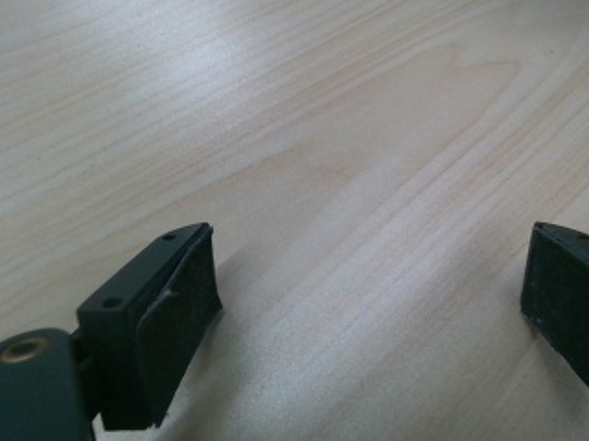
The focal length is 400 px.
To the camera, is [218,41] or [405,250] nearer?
[405,250]

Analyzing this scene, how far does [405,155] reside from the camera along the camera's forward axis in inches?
5.01

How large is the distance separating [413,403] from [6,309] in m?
0.110

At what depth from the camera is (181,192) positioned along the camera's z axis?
0.419 ft

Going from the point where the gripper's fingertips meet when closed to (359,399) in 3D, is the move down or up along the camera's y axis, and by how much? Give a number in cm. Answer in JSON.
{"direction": "down", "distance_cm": 3.6}

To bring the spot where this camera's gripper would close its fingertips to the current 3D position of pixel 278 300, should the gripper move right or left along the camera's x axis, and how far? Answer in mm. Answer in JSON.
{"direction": "left", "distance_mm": 24}

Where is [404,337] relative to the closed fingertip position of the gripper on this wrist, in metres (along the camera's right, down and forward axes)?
(0.008, 0.023, -0.010)

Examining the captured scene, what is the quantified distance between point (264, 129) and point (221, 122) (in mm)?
15

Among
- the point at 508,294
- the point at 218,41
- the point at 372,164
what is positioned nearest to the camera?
the point at 508,294

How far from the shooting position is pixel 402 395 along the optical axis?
96 millimetres

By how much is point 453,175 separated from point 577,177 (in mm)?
39

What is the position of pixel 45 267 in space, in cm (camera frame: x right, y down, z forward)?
(-7.0, 1.3, 11.9)

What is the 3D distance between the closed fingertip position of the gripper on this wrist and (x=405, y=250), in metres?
0.012

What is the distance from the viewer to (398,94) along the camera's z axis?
0.139 meters

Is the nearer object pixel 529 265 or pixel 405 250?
pixel 529 265

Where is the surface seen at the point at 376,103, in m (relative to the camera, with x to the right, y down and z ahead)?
(0.029, -0.041, 0.138)

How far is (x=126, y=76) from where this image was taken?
0.503 ft

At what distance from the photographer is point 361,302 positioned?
0.107 meters

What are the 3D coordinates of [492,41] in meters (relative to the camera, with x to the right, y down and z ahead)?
(0.077, -0.070, 0.148)

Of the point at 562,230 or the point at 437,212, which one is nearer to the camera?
the point at 562,230

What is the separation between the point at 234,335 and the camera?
0.348ft

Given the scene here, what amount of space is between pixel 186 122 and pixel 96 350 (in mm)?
93

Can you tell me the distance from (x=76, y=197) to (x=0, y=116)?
4.9 centimetres

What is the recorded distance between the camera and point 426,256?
0.111 metres

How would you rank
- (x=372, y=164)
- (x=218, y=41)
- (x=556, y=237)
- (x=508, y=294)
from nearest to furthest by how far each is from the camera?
(x=556, y=237) → (x=508, y=294) → (x=372, y=164) → (x=218, y=41)

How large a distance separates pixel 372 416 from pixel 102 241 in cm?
9.0

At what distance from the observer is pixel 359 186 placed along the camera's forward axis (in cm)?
12.4
